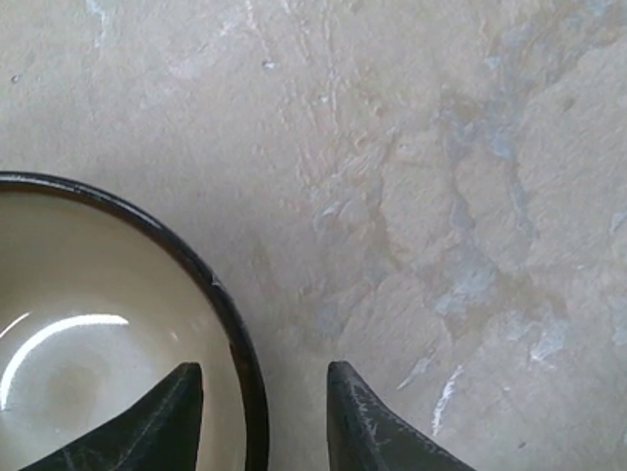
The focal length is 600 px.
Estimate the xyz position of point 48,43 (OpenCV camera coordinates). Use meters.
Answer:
(-0.083, -0.060, 0.189)

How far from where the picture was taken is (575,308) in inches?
7.39

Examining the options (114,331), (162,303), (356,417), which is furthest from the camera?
(114,331)

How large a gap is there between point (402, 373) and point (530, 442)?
45 millimetres

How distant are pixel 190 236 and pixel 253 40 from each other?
6.5cm

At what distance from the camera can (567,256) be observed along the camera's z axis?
18.9 cm

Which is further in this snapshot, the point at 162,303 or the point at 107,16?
the point at 107,16

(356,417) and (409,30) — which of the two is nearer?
(356,417)

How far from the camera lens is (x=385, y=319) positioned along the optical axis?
185 millimetres

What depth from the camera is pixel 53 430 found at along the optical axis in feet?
0.57

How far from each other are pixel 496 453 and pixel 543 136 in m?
0.10

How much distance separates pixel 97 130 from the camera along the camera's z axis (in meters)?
0.19

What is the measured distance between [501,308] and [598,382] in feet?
0.13

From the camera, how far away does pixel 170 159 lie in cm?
18.7

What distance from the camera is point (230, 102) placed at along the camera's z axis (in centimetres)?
19.0

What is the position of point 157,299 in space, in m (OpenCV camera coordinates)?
(-0.040, 0.017, 0.153)

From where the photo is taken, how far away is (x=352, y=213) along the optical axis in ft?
0.62

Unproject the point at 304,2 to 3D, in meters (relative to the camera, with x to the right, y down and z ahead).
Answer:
(-0.003, -0.074, 0.194)

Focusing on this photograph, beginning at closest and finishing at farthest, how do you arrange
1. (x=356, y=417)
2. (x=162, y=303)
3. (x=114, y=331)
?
1. (x=356, y=417)
2. (x=162, y=303)
3. (x=114, y=331)

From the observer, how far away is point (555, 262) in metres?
0.19

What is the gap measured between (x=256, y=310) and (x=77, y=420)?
2.52 inches

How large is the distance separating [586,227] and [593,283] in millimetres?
18

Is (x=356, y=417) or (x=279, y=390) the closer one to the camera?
(x=356, y=417)
